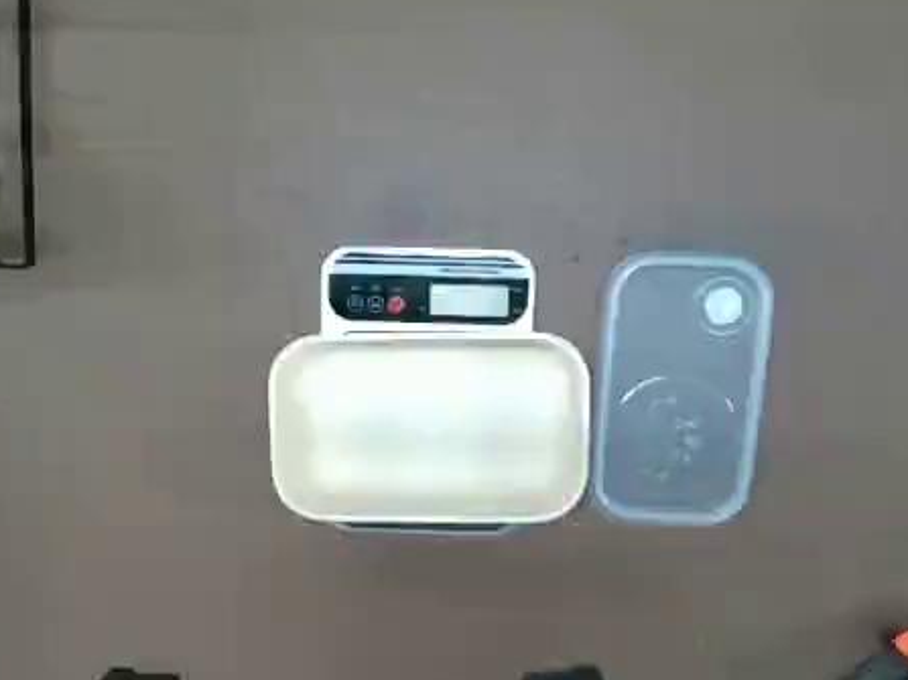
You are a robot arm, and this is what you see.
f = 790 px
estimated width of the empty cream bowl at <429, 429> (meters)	0.124
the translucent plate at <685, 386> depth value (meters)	0.561
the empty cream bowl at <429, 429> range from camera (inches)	21.4
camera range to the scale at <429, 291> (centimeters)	54.9
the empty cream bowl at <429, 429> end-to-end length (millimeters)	199
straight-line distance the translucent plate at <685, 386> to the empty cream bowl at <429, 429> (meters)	0.187
